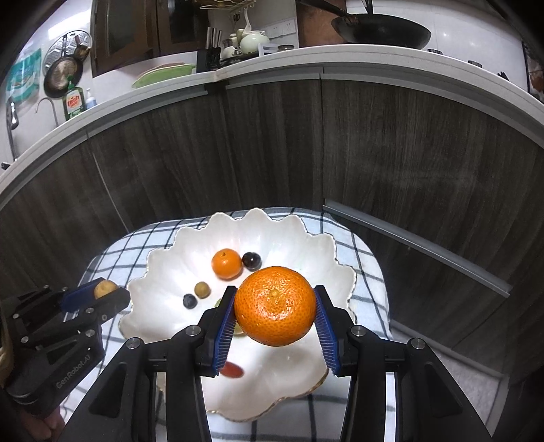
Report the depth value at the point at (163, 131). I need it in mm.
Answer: 499 mm, roughly.
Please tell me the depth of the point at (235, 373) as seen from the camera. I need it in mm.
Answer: Approximately 182 mm.
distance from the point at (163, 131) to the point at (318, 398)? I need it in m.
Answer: That's roughly 0.690 m.
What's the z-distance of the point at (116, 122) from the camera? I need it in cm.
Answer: The point at (116, 122) sits about 37.8 cm away.
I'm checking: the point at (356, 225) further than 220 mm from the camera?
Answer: yes
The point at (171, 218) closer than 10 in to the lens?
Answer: no
